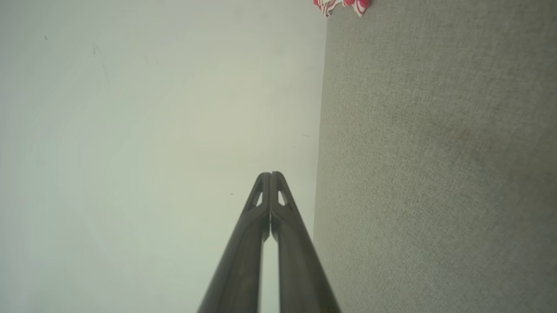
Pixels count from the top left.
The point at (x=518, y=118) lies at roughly 0.11 m from the camera.
